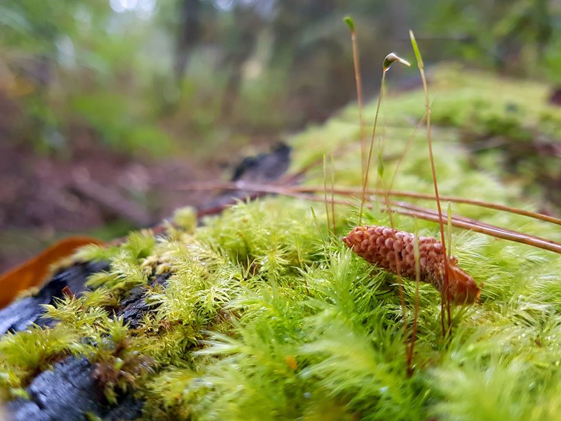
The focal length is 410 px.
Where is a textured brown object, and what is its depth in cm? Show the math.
Pixel: (428, 255)
Opposite edges: (351, 231), (480, 290)
Apparent size = √((480 - 351)² + (290 - 231)²) = 142 px
True size ≈ 1.6 cm
Distance = focal length × true size / apparent size = 410 × 1.6 / 142 = 4.6 cm
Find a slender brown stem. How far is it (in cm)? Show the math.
Pixel: (416, 302)
Opposite edges: (409, 376), (415, 219)
Apparent size = √((415 - 409)² + (376 - 219)²) = 157 px
True size ≈ 1.5 cm
Distance = focal length × true size / apparent size = 410 × 1.5 / 157 = 3.9 cm
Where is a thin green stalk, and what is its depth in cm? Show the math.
Pixel: (435, 181)
Opposite edges: (411, 31), (451, 331)
Apparent size = √((451 - 411)² + (331 - 31)²) = 303 px
True size ≈ 3.2 cm
Distance = focal length × true size / apparent size = 410 × 3.2 / 303 = 4.3 cm
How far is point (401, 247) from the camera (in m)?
0.046
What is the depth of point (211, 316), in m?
0.049
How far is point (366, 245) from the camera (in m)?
0.048
